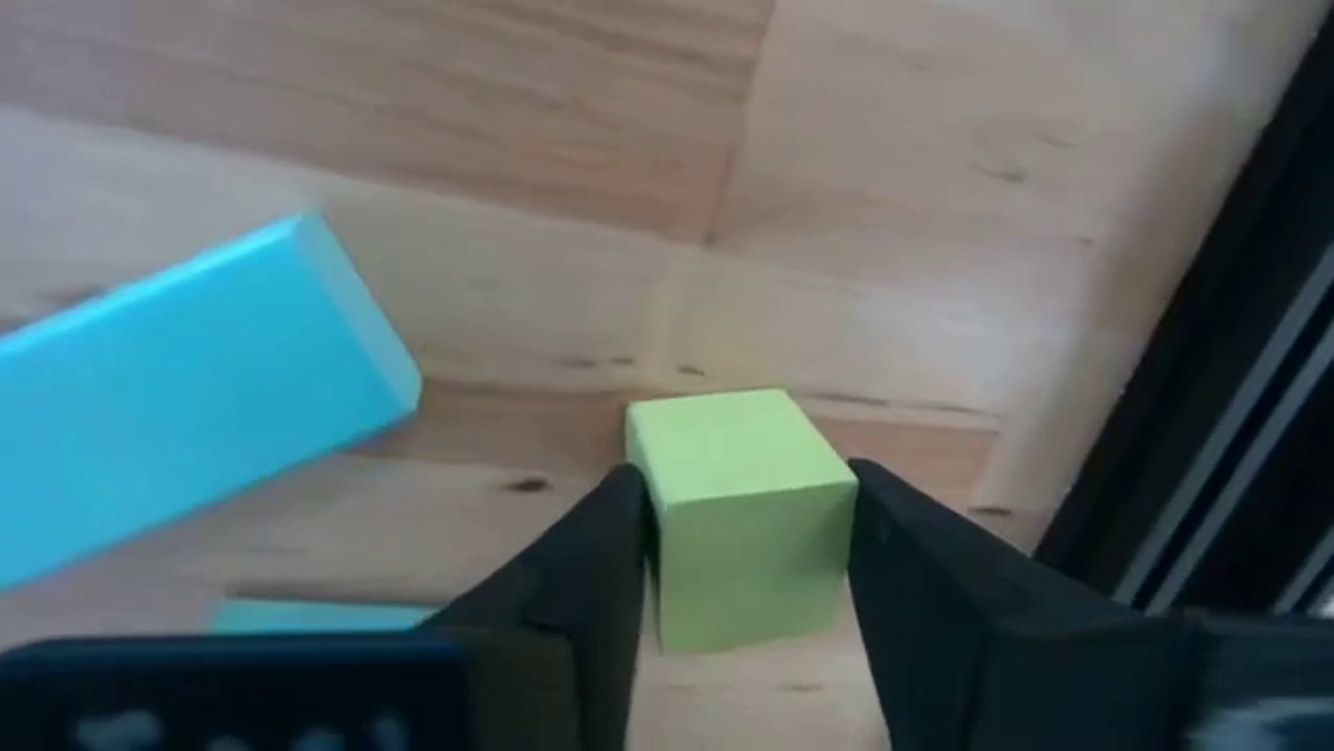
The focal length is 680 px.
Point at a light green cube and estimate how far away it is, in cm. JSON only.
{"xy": [743, 512], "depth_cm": 9.4}
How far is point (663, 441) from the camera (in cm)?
10.6
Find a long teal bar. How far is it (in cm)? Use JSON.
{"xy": [188, 397], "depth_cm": 8.6}
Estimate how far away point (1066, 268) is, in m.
0.134
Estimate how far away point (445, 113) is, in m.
0.096
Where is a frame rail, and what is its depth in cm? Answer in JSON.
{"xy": [1232, 397], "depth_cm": 13.1}
